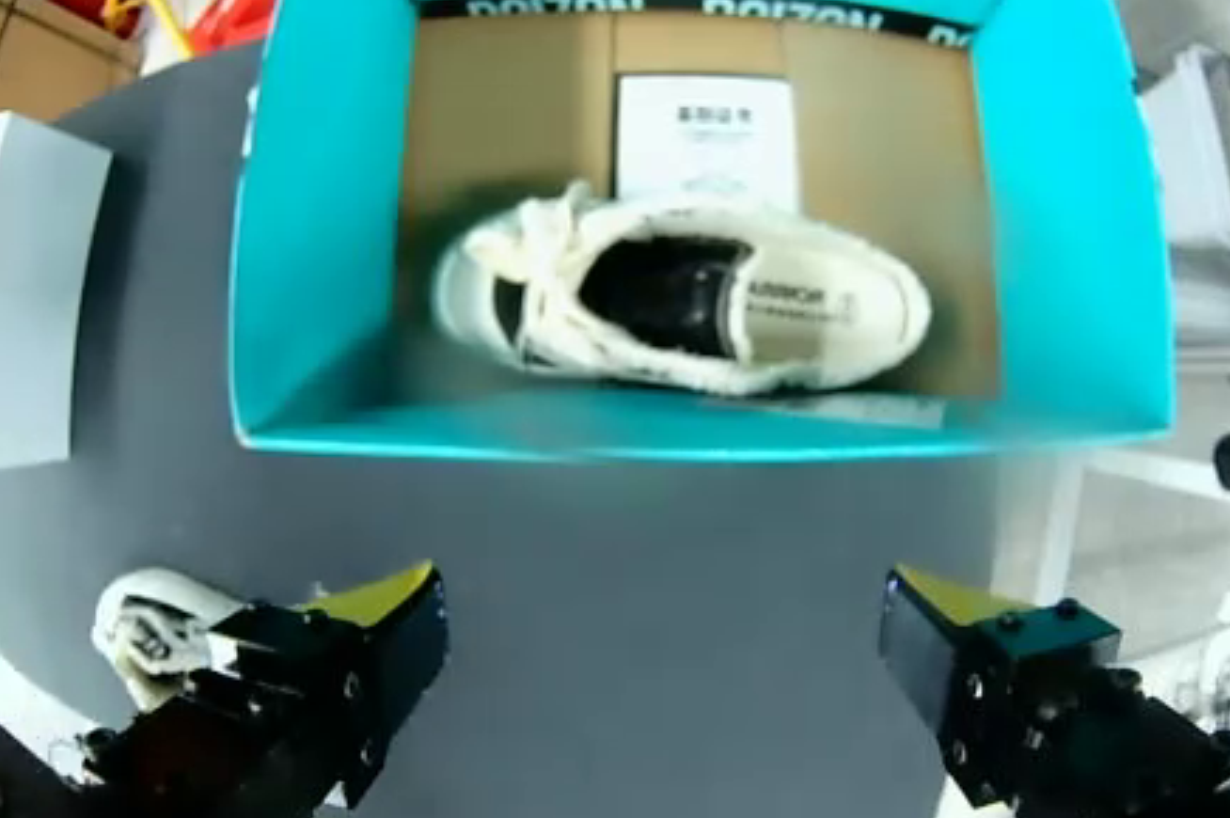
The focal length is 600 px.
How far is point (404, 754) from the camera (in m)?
0.348
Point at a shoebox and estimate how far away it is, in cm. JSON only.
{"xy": [458, 40], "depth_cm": 33.7}
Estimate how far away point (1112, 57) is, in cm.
20.4
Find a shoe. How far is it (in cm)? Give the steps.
Location: (715, 294)
Edges: (671, 386), (693, 195)
Size in the image = sqrt((693 - 671)^2 + (386 - 195)^2) = 192 px
Physical size ≈ 8.5 cm
Distance = focal length * physical size / size in the image = 600 * 8.5 / 192 = 26.6 cm
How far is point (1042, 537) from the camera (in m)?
0.356
